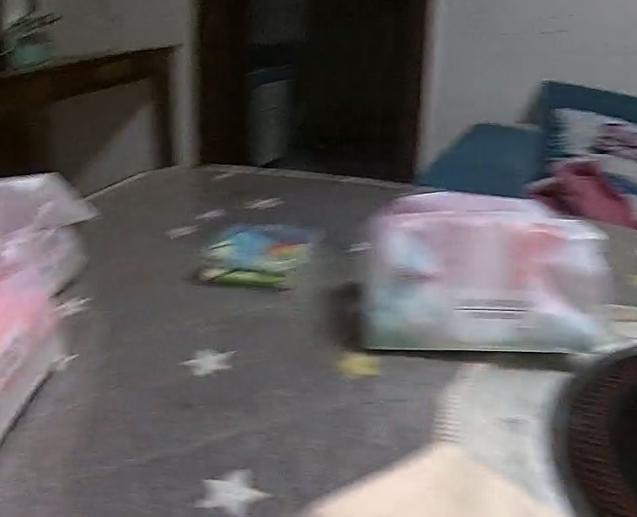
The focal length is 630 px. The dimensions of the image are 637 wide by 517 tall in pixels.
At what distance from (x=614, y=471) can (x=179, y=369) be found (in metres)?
0.211

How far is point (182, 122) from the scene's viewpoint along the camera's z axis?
237.5 cm

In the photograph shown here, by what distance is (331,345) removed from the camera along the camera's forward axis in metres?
0.324

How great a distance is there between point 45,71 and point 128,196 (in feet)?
4.676

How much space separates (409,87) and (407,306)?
186.1 cm

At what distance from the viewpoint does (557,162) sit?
1633 millimetres

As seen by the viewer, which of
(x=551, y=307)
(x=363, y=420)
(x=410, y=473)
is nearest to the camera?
(x=410, y=473)

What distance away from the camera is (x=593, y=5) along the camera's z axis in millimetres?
1736

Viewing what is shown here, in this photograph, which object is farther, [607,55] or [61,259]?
[607,55]

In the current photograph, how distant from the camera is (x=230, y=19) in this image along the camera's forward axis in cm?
230.1

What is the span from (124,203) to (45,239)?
20.4cm

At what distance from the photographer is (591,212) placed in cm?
137.1

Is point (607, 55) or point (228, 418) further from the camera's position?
point (607, 55)

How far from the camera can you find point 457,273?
0.303m

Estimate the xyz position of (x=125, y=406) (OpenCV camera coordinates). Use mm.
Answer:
(-91, 64, 276)

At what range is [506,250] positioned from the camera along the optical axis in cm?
30.2

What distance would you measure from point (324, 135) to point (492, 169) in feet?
8.531

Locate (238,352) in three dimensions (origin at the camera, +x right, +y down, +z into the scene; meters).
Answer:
(-0.042, 0.047, 0.319)

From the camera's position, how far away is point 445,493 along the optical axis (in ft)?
0.667

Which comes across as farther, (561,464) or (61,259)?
(61,259)

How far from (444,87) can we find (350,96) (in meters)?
1.739

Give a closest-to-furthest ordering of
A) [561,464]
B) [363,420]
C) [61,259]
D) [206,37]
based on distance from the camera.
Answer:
[561,464] → [363,420] → [61,259] → [206,37]

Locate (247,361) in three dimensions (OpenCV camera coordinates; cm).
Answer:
(-3.6, 5.1, 31.1)
